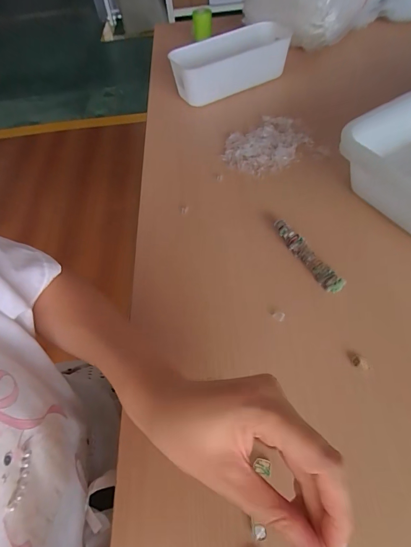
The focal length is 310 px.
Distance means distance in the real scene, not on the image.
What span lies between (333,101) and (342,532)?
770 millimetres

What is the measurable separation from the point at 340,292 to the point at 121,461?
10.60 inches

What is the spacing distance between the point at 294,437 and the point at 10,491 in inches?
7.06

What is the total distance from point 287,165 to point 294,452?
0.401 meters

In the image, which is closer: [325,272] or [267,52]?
[325,272]

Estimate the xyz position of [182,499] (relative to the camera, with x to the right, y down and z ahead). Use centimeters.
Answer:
(-1.8, 18.0, 24.8)

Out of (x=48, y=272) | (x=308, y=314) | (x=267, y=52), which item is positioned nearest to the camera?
(x=48, y=272)

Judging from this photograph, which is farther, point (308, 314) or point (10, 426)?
point (308, 314)

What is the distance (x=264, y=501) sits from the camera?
0.160m

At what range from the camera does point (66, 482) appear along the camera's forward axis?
0.253 meters

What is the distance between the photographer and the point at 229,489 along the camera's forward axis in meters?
0.166

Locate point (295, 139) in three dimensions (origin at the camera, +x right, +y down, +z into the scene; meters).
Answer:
(0.138, -0.207, 0.481)

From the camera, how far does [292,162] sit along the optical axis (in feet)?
1.514

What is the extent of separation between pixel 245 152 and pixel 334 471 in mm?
434

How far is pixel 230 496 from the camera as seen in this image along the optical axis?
166mm

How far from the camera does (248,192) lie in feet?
1.428

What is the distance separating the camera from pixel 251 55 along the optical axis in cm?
54.9

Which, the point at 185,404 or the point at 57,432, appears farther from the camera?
the point at 57,432

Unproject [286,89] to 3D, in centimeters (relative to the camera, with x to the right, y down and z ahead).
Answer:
(15.8, -36.0, 60.9)

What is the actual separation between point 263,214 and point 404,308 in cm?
19.4

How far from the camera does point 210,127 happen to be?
626 millimetres

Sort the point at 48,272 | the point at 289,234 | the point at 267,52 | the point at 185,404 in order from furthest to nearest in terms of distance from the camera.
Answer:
the point at 267,52 > the point at 289,234 > the point at 48,272 > the point at 185,404

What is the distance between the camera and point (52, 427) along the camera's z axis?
251 mm
